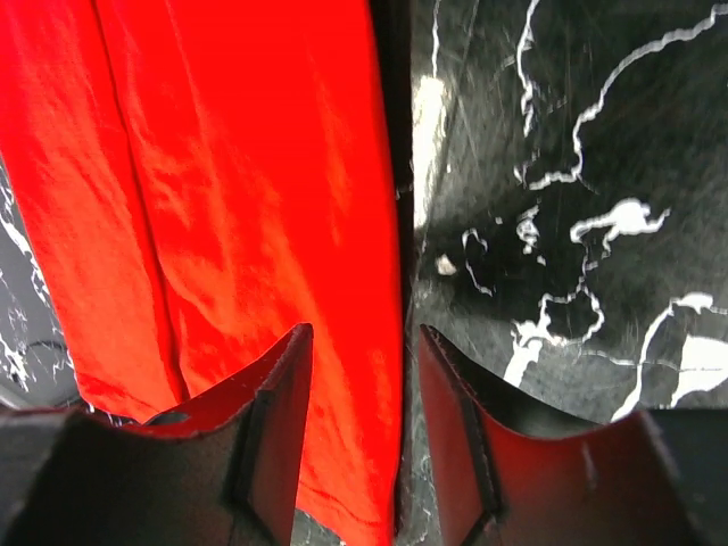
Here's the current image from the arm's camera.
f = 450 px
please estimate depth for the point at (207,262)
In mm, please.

201 millimeters, roughly.

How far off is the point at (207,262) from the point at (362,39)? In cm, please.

Straight line: 11.9 centimeters.

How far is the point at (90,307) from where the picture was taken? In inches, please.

Roughly 10.5 inches from the viewpoint.

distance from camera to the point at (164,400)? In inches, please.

About 10.7 inches.

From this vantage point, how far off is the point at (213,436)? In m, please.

About 0.060 meters.

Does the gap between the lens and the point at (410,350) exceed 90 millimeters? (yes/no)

Yes

